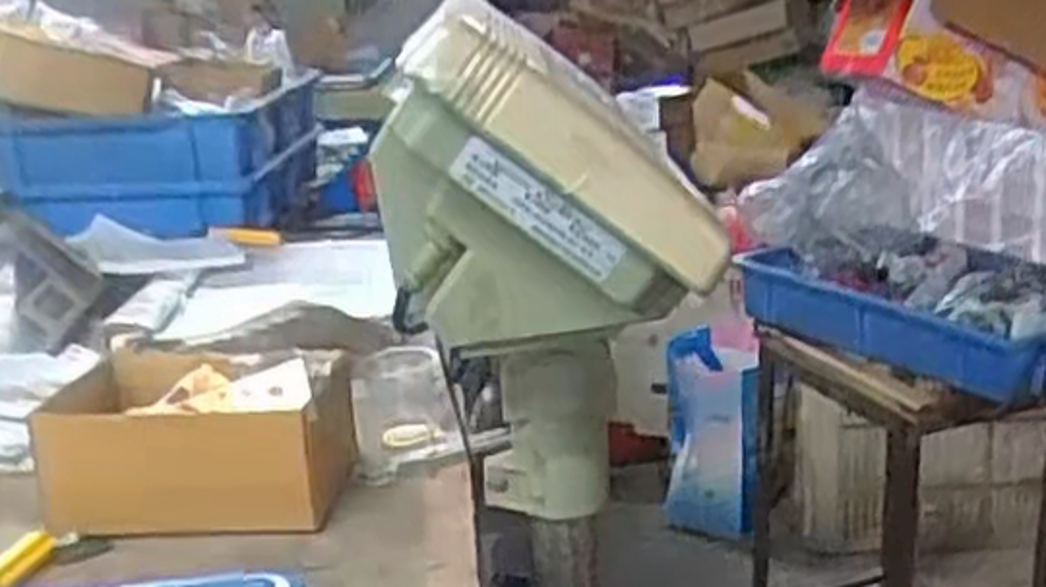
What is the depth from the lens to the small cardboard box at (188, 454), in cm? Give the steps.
Edges: (31, 446), (356, 438)
Actual span across the line of sight ≈ 18.4 cm
Apparent span = √((356 − 31)² + (446 − 438)²) = 325 px
Focal length ≈ 1290 px
Distance from the camera = focal length × actual span / apparent span = 1290 × 18.4 / 325 = 73.0 cm
